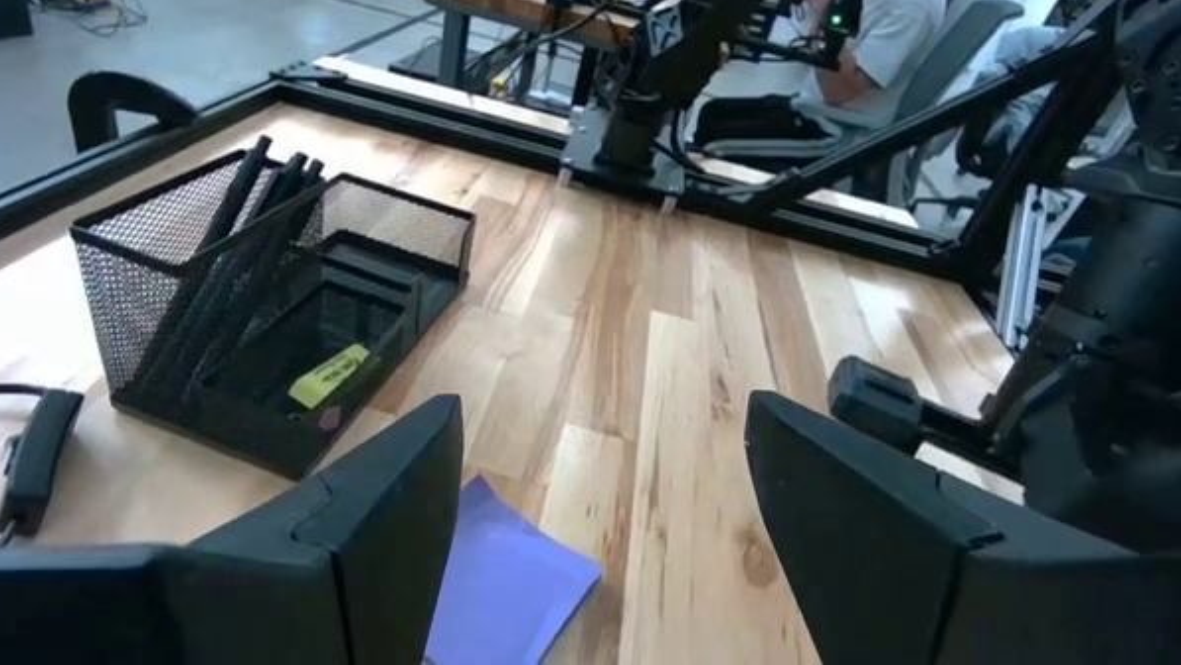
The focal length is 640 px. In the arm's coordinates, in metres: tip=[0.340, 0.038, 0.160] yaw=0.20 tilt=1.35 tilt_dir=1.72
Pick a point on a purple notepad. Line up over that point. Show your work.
Purple notepad: at (517, 584)
Spot straight below the gripper: below the image
Offset right in the image ≈ 0.008 m
Offset up in the image ≈ 0.091 m
Image right, in the arm's axes = (cos(yaw), sin(yaw)) = (cos(0.20), sin(0.20)) = (0.980, 0.199)
Image up, in the arm's axes = (-sin(yaw), cos(yaw)) = (-0.199, 0.980)
Move = offset right × image right + offset up × image up = 0.008 × (0.980, 0.199) + 0.091 × (-0.199, 0.980) = (-0.010, 0.091) m
Target = tip + move = (0.340, 0.038) + (-0.010, 0.091) = (0.330, 0.129) m
Distance to move = √((-0.010)² + 0.091²) = 0.092 m
Lined up before the move (within 0.02 m)? 0.092 ≥ 0.02, so no
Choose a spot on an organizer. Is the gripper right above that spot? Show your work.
Organizer: at (297, 301)
Spot straight below the gripper: below the image
Offset right in the image ≈ -0.125 m
Offset up in the image ≈ 0.212 m
Image right, in the arm's axes = (cos(yaw), sin(yaw)) = (cos(0.20), sin(0.20)) = (0.980, 0.199)
Image up, in the arm's axes = (-sin(yaw), cos(yaw)) = (-0.199, 0.980)
Move = offset right × image right + offset up × image up = -0.125 × (0.980, 0.199) + 0.212 × (-0.199, 0.980) = (-0.165, 0.183) m
Target = tip + move = (0.340, 0.038) + (-0.165, 0.183) = (0.175, 0.221) m
Distance to move = √((-0.165)² + 0.183²) = 0.246 m
Lined up (within 0.02 m)? 0.246 ≥ 0.02, so no
